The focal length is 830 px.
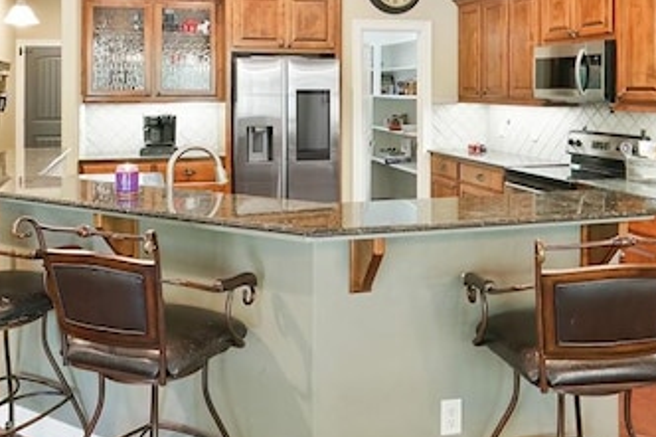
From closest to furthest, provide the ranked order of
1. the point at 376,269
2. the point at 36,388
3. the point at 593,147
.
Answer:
the point at 376,269, the point at 36,388, the point at 593,147

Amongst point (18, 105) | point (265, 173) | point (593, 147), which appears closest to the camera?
point (593, 147)

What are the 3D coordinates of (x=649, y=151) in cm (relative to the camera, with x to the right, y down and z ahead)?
(182, -38, 482)

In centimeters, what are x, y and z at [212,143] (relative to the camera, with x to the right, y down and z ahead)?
(-98, -63, 706)

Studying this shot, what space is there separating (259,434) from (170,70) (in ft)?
15.3

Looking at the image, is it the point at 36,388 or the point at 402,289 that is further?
the point at 36,388

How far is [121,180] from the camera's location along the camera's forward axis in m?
2.90

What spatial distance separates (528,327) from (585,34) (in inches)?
127

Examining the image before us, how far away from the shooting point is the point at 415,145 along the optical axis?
754cm

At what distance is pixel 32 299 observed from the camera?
283cm

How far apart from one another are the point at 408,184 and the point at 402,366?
5452mm

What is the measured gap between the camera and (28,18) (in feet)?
18.9

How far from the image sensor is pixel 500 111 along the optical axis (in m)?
6.96

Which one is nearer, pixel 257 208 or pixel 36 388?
pixel 257 208

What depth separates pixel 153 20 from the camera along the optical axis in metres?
6.61

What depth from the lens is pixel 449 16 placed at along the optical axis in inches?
275

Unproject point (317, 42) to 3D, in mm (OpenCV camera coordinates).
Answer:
(-90, -1376, 6619)

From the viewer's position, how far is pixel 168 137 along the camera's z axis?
686 centimetres

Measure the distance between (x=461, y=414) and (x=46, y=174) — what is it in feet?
6.78

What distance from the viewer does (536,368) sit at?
7.22 ft

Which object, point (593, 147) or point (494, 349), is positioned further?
point (593, 147)

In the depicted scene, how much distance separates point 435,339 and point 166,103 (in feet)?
15.4

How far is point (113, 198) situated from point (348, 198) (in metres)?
4.22
